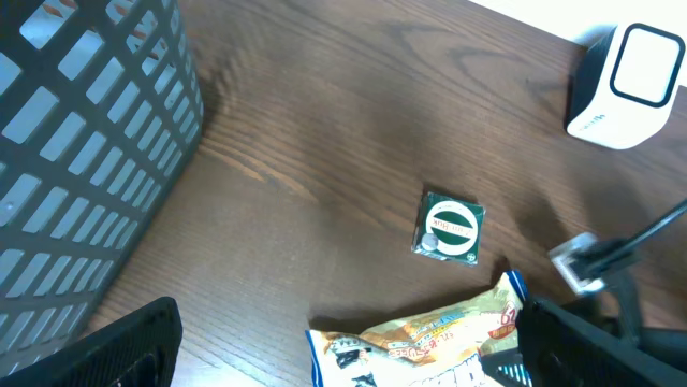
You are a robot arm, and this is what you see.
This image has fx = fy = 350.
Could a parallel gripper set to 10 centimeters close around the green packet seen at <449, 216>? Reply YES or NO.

YES

